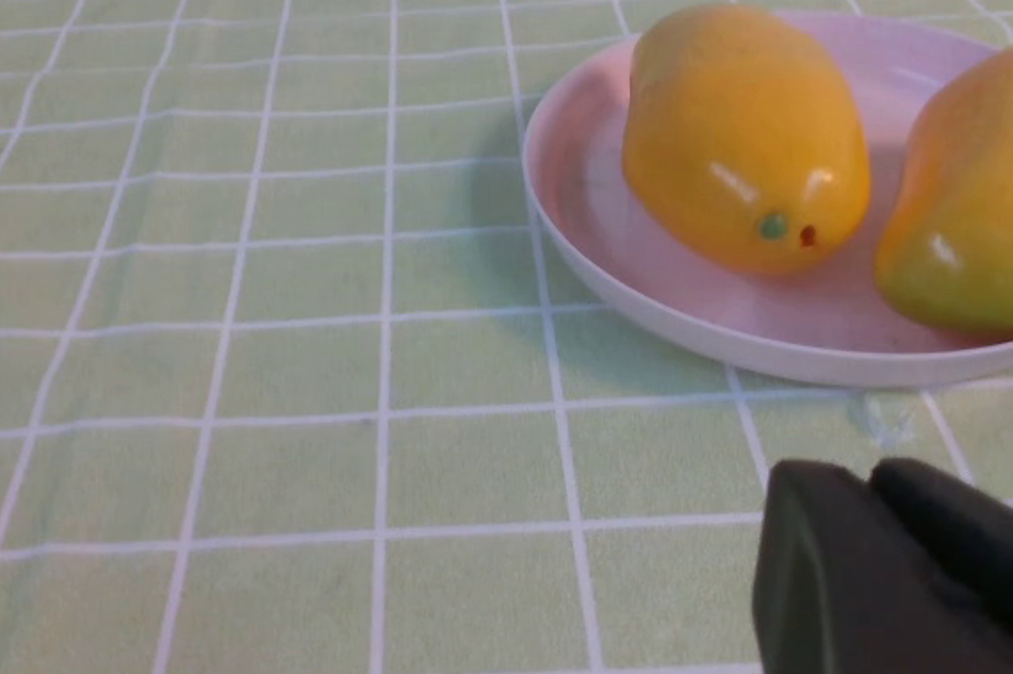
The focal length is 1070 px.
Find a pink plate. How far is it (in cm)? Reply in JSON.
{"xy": [588, 213], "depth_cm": 35.5}
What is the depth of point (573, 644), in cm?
24.2
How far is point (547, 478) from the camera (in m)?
0.278
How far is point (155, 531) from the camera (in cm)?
27.3
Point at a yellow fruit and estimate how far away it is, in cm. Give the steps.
Location: (746, 132)
Opposite edges: (625, 141), (864, 141)
Span in the image = 864 - 625 = 239 px
Real span: about 6.5 cm
Distance = focal length * real span / span in the image = 1070 * 6.5 / 239 = 29.1 cm
